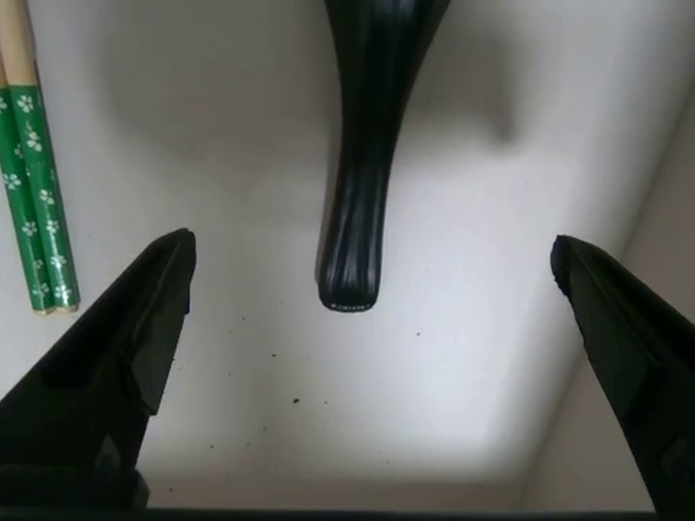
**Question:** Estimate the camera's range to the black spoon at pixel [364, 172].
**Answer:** 15.2 cm

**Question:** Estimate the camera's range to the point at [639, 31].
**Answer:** 15.7 cm

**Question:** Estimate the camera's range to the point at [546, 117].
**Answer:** 16.8 cm

